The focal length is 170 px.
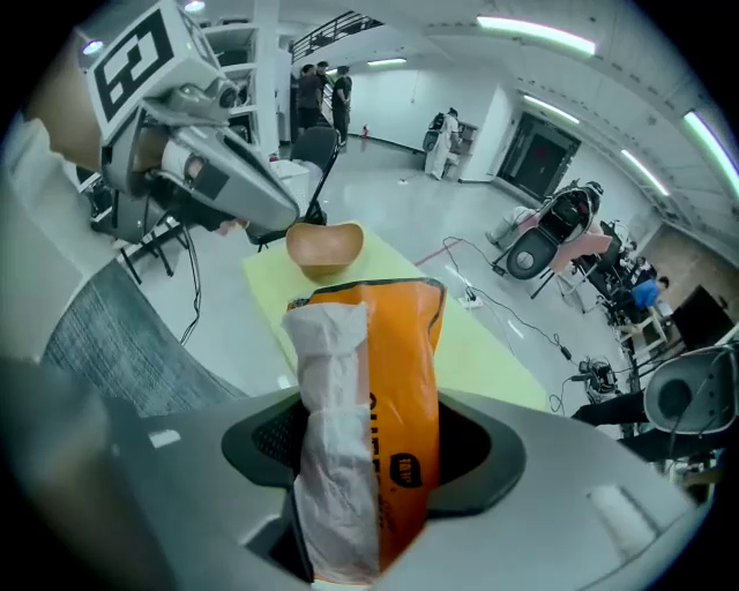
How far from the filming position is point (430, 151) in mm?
2620

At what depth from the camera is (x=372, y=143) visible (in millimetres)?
3814

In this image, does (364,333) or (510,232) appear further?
(510,232)

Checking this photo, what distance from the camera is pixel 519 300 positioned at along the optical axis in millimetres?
1223

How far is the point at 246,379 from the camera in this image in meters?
0.719

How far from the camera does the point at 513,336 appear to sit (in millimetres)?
1002

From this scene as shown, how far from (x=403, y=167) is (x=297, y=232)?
12.329 ft

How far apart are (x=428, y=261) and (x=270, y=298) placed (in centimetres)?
119.2

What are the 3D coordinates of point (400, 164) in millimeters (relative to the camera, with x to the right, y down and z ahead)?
(654, -2956, 3159)

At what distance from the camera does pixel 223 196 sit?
8.1cm

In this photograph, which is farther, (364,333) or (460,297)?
(460,297)

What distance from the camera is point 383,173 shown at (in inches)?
104.38

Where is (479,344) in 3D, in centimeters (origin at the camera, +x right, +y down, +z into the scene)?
(31.7, 12.3, 44.8)

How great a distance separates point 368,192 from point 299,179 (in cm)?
172.3

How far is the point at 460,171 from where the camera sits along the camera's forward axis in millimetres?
2988

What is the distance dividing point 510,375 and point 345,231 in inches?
26.94

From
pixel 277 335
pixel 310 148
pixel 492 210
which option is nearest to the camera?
pixel 277 335

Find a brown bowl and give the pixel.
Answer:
[323,247]
